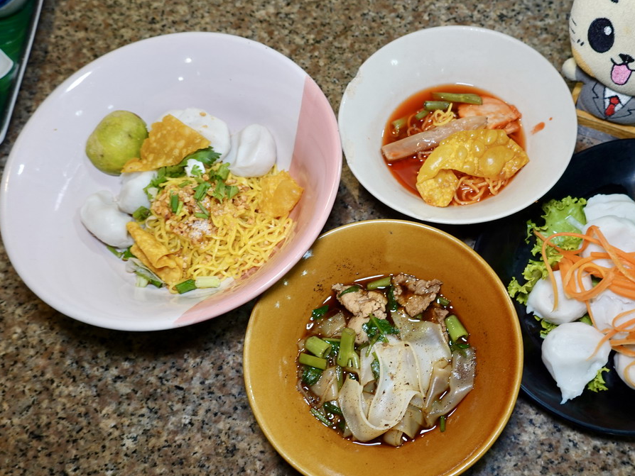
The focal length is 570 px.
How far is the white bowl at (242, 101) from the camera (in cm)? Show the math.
Edge pixels: (0, 185), (339, 185)
Physical size ≈ 25.1 cm
Size in the image = 339 - 0 = 339 px
Depth = focal length * physical size / size in the image = 570 * 25.1 / 339 = 42.2 cm
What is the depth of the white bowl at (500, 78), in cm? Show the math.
Edge pixels: (337, 121), (577, 121)
Physical size ≈ 18.5 cm
Size in the image = 577 - 337 = 240 px
Depth = focal length * physical size / size in the image = 570 * 18.5 / 240 = 43.9 cm
